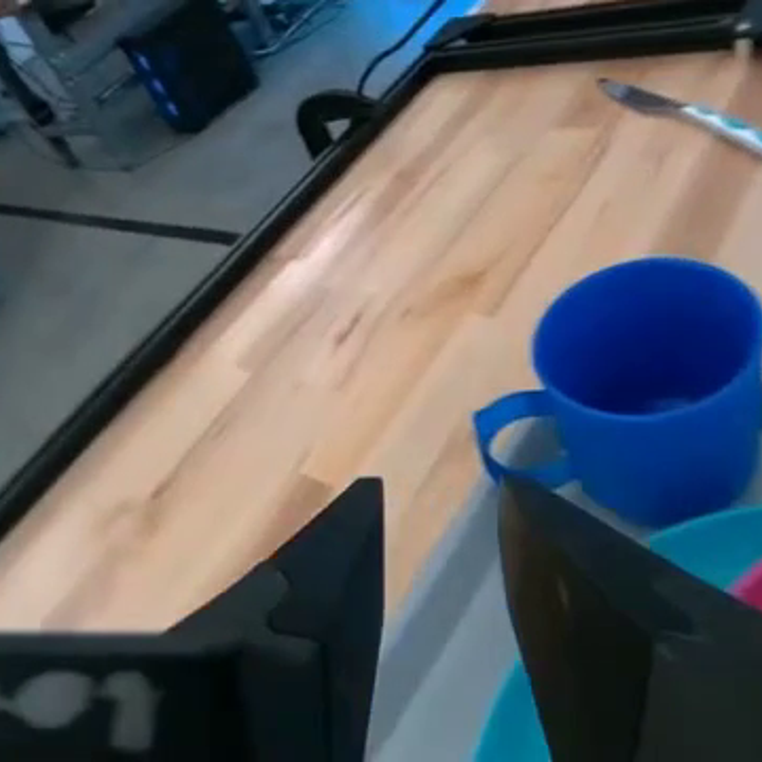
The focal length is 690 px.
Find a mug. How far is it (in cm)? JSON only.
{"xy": [648, 392], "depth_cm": 33.0}
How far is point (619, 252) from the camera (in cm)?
44.3
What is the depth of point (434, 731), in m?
0.28
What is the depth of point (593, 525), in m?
0.09
